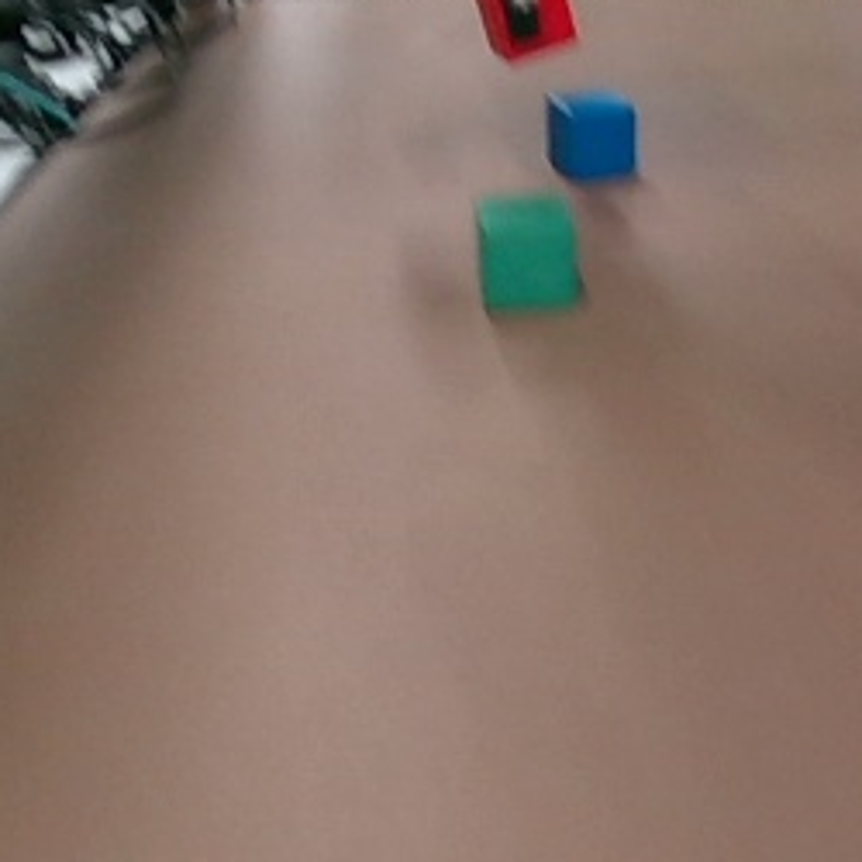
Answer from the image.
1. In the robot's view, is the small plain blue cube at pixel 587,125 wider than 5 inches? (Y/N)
N
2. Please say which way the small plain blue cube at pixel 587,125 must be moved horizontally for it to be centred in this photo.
left
